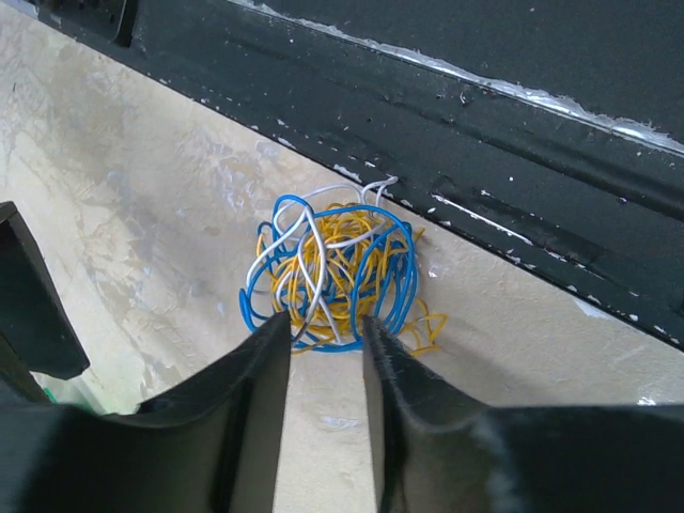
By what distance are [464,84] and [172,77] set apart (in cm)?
19.6

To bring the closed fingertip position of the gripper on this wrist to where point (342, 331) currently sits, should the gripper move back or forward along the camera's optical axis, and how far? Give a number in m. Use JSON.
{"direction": "forward", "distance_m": 0.036}

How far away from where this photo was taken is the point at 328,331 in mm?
184

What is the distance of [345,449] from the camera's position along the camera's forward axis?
0.732 ft

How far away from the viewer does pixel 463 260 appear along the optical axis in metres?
0.190

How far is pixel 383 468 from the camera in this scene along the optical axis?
0.075 m

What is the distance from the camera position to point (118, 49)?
301 mm

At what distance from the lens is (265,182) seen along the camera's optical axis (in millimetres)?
243

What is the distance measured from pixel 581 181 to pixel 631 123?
2.5cm

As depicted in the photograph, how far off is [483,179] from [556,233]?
0.038 m

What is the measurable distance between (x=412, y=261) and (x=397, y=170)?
0.045m

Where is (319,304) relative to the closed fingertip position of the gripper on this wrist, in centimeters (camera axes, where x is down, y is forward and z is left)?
(-0.7, 2.1, 0.4)

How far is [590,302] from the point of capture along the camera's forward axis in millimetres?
165

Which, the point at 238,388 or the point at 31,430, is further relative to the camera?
the point at 238,388

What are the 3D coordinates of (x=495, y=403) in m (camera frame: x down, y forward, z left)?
(0.064, 0.185, -0.065)

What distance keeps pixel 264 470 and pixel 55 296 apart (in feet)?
0.510

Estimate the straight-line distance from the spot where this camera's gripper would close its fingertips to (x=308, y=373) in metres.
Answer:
0.095

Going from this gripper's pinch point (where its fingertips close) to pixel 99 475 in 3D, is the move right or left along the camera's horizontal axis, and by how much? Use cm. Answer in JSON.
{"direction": "left", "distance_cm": 1.6}

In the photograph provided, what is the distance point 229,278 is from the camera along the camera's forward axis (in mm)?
259

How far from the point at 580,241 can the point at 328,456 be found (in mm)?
168

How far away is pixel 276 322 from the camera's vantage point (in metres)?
0.136

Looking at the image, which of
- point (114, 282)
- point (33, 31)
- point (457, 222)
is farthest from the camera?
point (33, 31)

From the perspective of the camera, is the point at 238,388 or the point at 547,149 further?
the point at 547,149

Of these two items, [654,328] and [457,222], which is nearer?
[654,328]

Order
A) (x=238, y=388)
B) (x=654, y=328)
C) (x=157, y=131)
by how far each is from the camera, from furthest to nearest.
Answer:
(x=157, y=131) → (x=654, y=328) → (x=238, y=388)

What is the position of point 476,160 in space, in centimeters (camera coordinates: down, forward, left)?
(-4.3, 18.1, -5.6)

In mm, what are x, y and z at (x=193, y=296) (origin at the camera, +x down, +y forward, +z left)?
(24, 275, 103)
